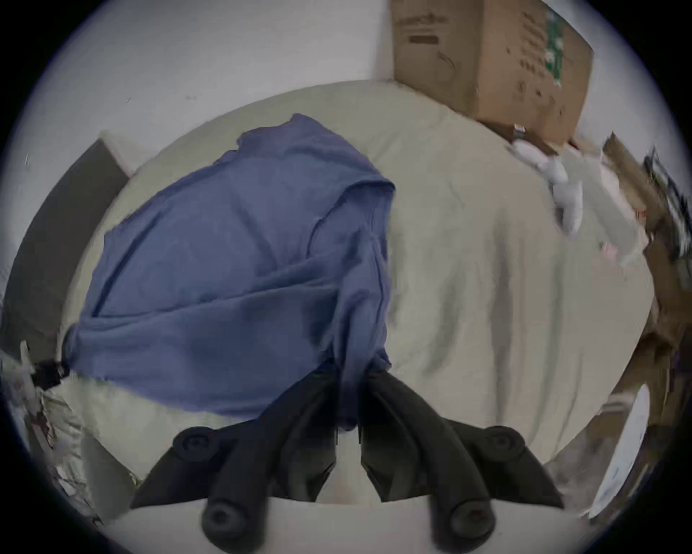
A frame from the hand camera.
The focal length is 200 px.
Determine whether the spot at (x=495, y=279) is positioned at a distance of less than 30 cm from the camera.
Yes
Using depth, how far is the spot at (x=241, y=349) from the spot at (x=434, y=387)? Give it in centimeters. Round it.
16
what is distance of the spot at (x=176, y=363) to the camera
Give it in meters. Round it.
0.14
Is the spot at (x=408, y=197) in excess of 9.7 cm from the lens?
Yes
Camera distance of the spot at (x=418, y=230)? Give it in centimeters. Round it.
20
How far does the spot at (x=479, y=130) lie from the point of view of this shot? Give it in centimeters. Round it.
34
